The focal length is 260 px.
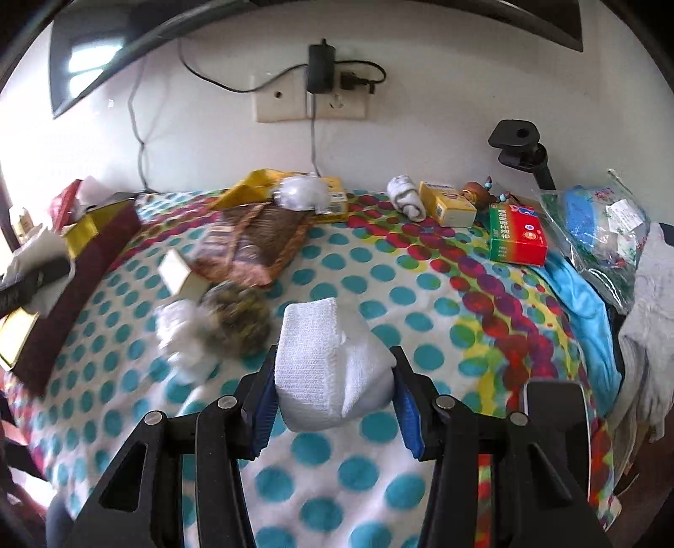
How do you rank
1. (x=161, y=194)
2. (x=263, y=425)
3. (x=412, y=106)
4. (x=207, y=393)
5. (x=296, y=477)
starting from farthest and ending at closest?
1. (x=161, y=194)
2. (x=412, y=106)
3. (x=207, y=393)
4. (x=296, y=477)
5. (x=263, y=425)

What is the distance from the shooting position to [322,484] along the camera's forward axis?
12.1 centimetres

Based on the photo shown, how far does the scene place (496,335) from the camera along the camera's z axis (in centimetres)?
19.2

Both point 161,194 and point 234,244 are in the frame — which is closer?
point 234,244

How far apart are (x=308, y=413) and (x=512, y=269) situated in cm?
28.6

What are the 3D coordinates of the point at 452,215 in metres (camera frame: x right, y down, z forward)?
(0.151, -0.091, 0.304)

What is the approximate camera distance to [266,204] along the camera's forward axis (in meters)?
0.267

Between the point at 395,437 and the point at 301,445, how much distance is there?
0.059 meters

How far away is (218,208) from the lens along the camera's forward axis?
28.2 centimetres

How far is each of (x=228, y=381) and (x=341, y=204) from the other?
23.3 centimetres

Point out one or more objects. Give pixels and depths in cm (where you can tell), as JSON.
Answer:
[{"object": "folded white sock", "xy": [324, 363], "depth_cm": 8.7}, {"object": "green-red box", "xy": [518, 234], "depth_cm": 24.6}, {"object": "blanket", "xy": [358, 464], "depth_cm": 13.1}, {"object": "plastic bag", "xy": [598, 223]}]

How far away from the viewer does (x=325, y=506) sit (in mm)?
110

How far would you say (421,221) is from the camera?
0.323 metres

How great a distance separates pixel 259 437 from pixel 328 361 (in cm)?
3.5

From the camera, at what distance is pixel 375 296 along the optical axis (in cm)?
23.1

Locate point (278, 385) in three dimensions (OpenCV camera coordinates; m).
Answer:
(-0.021, 0.036, 0.086)

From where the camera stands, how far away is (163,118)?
33.0 cm

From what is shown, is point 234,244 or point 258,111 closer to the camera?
point 234,244
